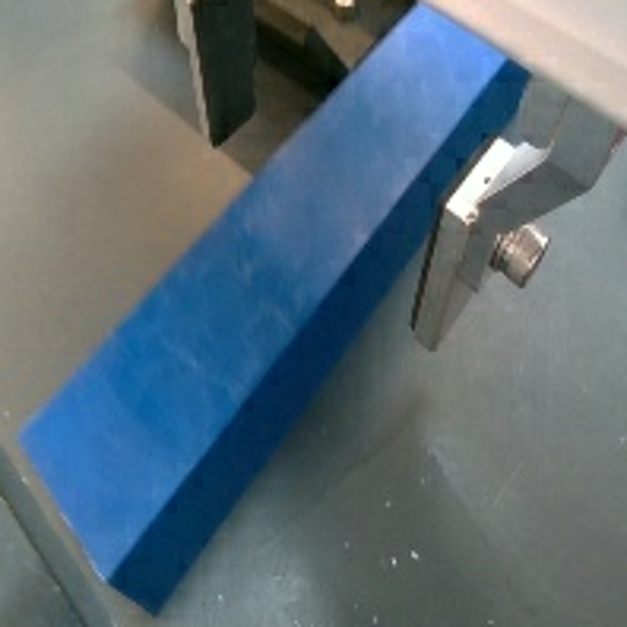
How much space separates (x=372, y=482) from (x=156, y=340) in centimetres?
6.9

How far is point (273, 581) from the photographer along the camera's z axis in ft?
0.444

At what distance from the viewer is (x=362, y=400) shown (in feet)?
0.516

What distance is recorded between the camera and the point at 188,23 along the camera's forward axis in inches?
5.09

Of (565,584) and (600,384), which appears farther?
(600,384)

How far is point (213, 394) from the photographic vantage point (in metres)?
0.118

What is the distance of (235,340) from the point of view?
0.124 metres

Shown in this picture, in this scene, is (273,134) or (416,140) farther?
(273,134)

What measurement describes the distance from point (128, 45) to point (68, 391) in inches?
6.48

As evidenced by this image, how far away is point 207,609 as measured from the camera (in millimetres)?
133

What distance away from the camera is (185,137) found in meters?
0.208

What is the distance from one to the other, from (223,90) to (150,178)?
0.224ft

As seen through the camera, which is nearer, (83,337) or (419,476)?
(419,476)

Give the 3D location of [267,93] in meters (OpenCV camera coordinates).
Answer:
(-0.021, -0.074, 0.219)

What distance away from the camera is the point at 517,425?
0.153 m

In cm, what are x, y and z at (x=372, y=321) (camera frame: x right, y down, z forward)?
(2.0, 0.2, 16.9)

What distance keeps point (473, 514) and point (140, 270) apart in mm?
128

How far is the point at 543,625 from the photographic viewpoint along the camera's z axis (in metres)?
0.130

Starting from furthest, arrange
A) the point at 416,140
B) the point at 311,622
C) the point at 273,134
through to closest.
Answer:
the point at 273,134, the point at 416,140, the point at 311,622

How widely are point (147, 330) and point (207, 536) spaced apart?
0.153ft

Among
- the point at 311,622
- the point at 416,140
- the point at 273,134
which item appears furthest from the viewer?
the point at 273,134

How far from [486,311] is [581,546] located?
60 millimetres

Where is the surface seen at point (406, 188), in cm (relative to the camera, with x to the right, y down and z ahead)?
(2.7, -2.7, 14.5)
